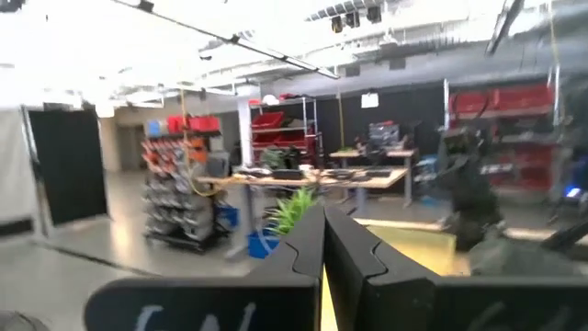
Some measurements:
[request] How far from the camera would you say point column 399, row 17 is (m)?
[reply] 3.93
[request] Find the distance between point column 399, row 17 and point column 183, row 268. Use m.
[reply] 4.00
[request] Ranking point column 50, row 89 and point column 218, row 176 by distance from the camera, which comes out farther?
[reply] point column 50, row 89
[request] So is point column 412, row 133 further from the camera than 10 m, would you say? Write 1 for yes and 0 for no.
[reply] 0
